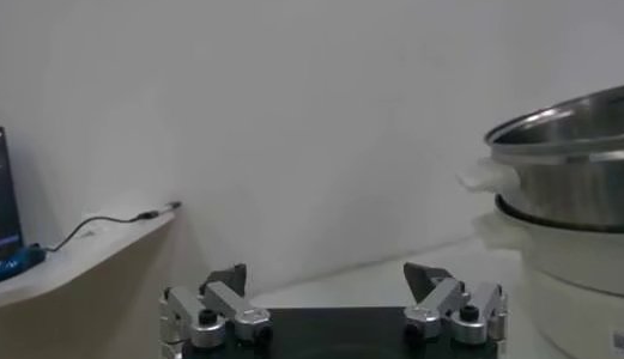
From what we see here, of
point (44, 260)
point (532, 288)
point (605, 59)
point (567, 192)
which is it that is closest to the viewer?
point (567, 192)

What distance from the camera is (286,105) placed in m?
0.728

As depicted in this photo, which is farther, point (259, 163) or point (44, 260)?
point (259, 163)

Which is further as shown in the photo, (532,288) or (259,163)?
(259,163)

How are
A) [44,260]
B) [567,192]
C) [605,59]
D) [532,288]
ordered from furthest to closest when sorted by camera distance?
[605,59] > [44,260] > [532,288] > [567,192]

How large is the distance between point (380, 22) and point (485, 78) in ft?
0.674

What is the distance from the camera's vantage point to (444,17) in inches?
26.52

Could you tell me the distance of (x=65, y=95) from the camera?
30.48 inches

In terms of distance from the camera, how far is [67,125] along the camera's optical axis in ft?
2.573

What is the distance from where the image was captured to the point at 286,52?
712mm

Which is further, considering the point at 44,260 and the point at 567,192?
the point at 44,260

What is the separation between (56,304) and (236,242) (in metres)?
0.447

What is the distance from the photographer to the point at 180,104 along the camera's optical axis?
750mm

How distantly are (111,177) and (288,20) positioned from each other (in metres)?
0.467

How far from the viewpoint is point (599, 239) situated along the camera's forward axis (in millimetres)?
299

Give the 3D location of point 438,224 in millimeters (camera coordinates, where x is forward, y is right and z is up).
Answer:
(737, 234, -83)

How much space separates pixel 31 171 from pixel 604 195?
0.957 meters

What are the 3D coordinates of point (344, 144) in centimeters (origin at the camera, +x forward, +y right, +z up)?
(73.0, 5.8, 6.5)

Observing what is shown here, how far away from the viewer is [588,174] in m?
0.294

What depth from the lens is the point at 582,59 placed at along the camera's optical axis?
662mm

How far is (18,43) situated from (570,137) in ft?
3.185

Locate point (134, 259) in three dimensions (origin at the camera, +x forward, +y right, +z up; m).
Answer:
(0.814, -0.372, -0.166)

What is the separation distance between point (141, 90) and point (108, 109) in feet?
0.271
